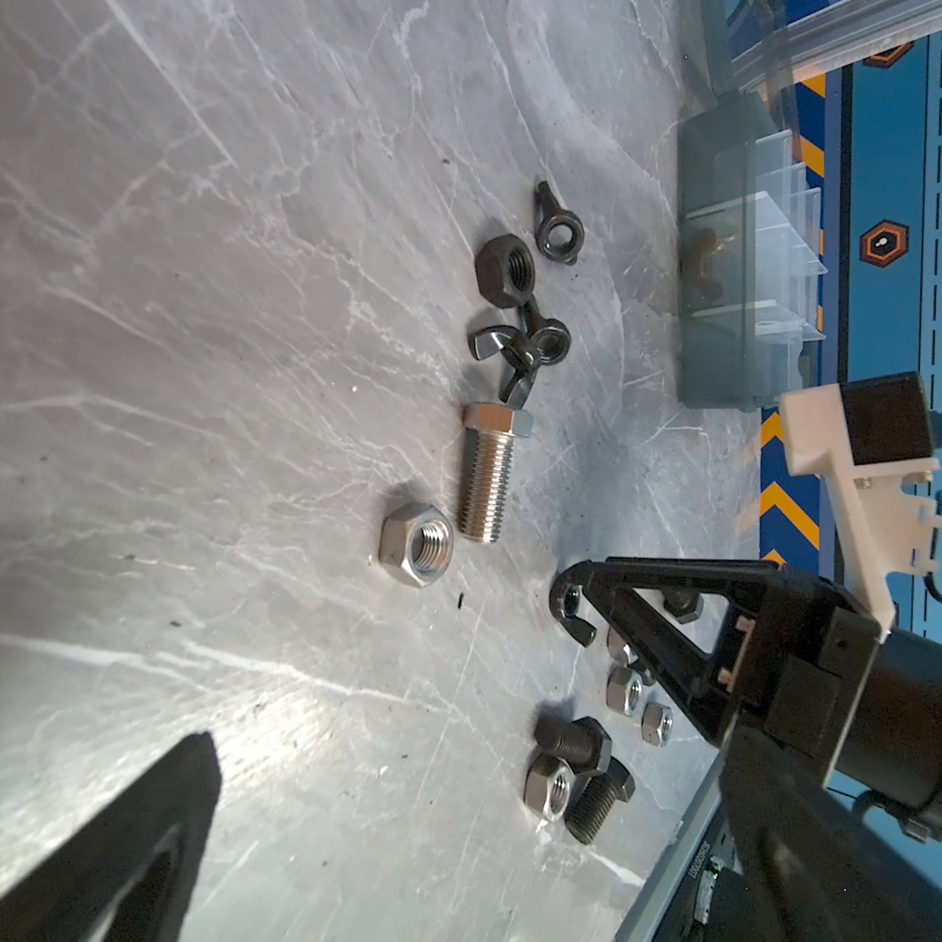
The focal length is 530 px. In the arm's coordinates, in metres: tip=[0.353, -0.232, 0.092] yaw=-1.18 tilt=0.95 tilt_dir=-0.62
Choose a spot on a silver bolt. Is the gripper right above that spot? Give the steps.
Silver bolt: pixel (500, 423)
Spot straight below the gripper: (245, 659)
Gap right in the image ≈ 0.084 m
Gap up in the image ≈ 0.063 m
Image right, in the arm's axes = (cos(yaw), sin(yaw)) = (cos(-1.18), sin(-1.18)) = (0.381, -0.925)
Image up, in the arm's axes = (-sin(yaw), cos(yaw)) = (0.925, 0.381)
Move = gap right × image right + gap up × image up = 0.084 × (0.381, -0.925) + 0.063 × (0.925, 0.381) = (0.090, -0.054) m
New position = tip + move = (0.353, -0.232) + (0.090, -0.054) = (0.443, -0.286) m
Length of the move = √(0.090² + (-0.054)²) = 0.105 m
Lined up (within 0.02 m)? 0.105 ≥ 0.02, so no
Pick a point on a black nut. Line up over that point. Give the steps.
Black nut: pixel (505, 263)
Spot straight below the gripper: (245, 659)
Gap right in the image ≈ 0.097 m
Gap up in the image ≈ 0.121 m
Image right, in the arm's axes = (cos(yaw), sin(yaw)) = (cos(-1.18), sin(-1.18)) = (0.381, -0.925)
Image up, in the arm's axes = (-sin(yaw), cos(yaw)) = (0.925, 0.381)
Move = gap right × image right + gap up × image up = 0.097 × (0.381, -0.925) + 0.121 × (0.925, 0.381) = (0.149, -0.044) m
New position = tip + move = (0.353, -0.232) + (0.149, -0.044) = (0.502, -0.276) m
Length of the move = √(0.149² + (-0.044)²) = 0.155 m
Lined up to begin with (within 0.02 m)? 0.155 ≥ 0.02, so no
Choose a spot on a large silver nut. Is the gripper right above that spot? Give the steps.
Large silver nut: pixel (416, 544)
Spot straight below the gripper: (245, 659)
Gap right in the image ≈ 0.055 m
Gap up in the image ≈ 0.023 m
Image right, in the arm's axes = (cos(yaw), sin(yaw)) = (cos(-1.18), sin(-1.18)) = (0.381, -0.925)
Image up, in the arm's axes = (-sin(yaw), cos(yaw)) = (0.925, 0.381)
Move = gap right × image right + gap up × image up = 0.055 × (0.381, -0.925) + 0.023 × (0.925, 0.381) = (0.042, -0.042) m
New position = tip + move = (0.353, -0.232) + (0.042, -0.042) = (0.395, -0.274) m
Length of the move = √(0.042² + (-0.042)²) = 0.059 m
Lined up (within 0.02 m)? 0.059 ≥ 0.02, so no
